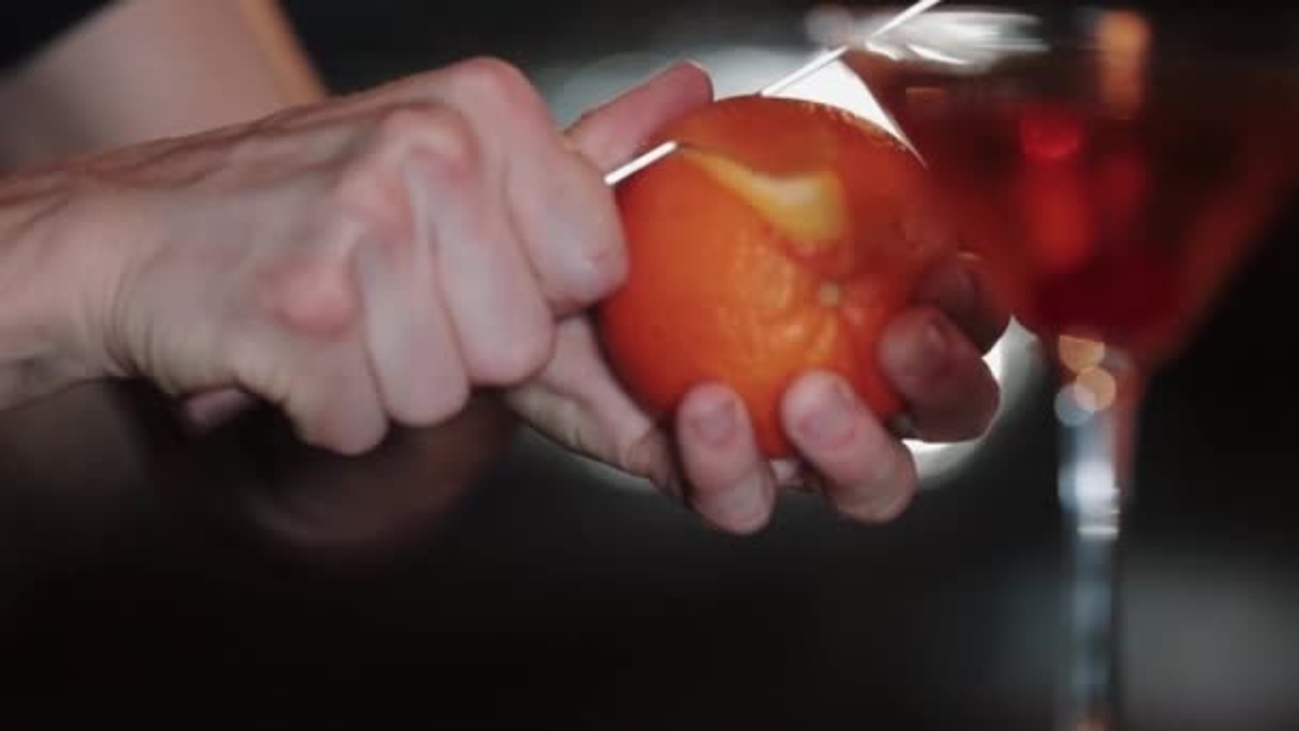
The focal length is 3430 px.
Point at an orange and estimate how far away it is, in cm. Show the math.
Location: (765, 255)
Opposite edges: (629, 392), (894, 140)
Size in pixels = sqrt((894 - 629)**2 + (392 - 140)**2) = 366 px
Actual size ~ 7.2 cm
Distance from the camera = focal length * actual size / size in pixels = 3430 * 7.2 / 366 = 67.5 cm
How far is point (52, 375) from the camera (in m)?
0.72
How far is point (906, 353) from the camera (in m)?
0.68
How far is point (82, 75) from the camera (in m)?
0.90
